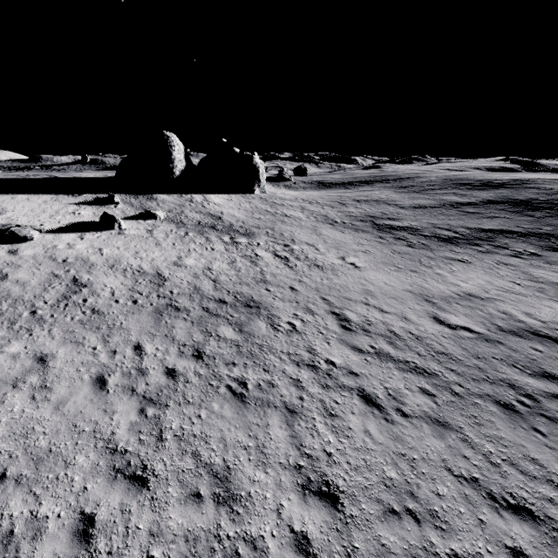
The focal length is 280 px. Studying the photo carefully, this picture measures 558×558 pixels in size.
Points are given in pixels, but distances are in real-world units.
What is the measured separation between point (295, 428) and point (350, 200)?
41289 mm

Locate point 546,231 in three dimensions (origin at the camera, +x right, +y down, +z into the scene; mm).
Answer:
(24798, -4409, 25891)

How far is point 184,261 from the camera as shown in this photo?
17.8 meters

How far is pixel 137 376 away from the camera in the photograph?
877 centimetres

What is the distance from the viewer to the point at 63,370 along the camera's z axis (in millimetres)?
8617

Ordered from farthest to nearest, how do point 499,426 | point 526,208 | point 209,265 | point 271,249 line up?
point 526,208 > point 271,249 > point 209,265 > point 499,426

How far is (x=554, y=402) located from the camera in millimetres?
8672

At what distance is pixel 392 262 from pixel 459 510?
15.9m

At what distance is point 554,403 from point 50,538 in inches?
521

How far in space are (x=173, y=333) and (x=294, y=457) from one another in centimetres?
653

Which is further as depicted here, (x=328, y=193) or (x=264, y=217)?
(x=328, y=193)

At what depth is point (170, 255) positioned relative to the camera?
1845cm

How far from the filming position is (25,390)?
25.7 feet

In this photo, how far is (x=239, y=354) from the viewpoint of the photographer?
10.1m

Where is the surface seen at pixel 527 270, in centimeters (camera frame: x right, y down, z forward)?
(1643, -55, 1848)

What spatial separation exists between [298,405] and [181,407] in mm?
3337

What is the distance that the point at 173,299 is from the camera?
13336mm

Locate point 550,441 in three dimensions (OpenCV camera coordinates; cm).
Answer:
(727, 435, 746)

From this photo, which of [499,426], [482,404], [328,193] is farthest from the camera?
[328,193]

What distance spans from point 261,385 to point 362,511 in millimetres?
4041

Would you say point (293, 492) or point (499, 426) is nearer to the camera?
point (293, 492)

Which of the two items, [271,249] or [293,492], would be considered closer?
[293,492]

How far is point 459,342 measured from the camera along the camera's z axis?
11484 mm
